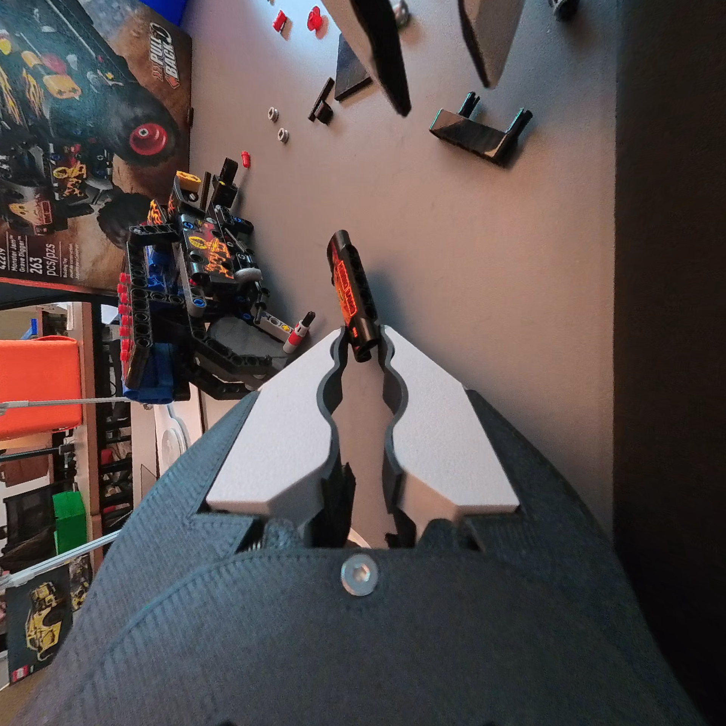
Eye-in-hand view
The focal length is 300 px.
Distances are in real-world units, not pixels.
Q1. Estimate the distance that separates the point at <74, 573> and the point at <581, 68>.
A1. Around 217.1 cm, point to point.

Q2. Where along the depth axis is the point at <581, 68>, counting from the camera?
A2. About 9.7 cm from the camera.

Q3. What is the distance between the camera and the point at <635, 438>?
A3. The depth is 8.1 cm.

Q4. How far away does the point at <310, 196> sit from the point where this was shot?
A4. Roughly 19.0 cm from the viewpoint.

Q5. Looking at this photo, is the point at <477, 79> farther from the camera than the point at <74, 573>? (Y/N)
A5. N

